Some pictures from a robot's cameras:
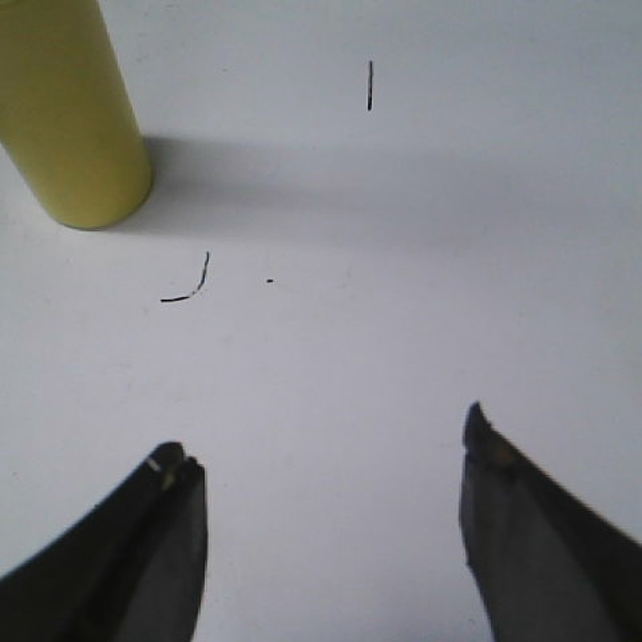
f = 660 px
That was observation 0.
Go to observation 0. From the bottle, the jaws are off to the right as seen in the photo.
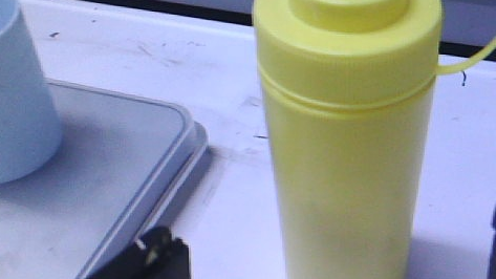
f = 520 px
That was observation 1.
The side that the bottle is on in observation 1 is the right.
